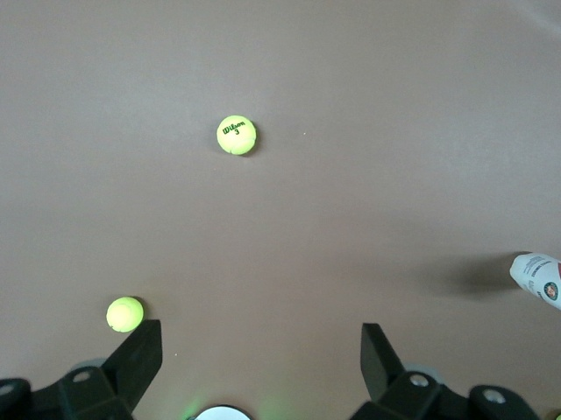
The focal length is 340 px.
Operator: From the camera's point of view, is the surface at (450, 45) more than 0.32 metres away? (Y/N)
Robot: Y.
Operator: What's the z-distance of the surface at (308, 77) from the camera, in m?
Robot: 0.619 metres.
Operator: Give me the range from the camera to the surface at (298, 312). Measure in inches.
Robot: 27.3 inches.
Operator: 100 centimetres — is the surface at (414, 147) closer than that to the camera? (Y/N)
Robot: Y.
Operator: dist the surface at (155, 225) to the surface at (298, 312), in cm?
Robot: 33.9 centimetres.
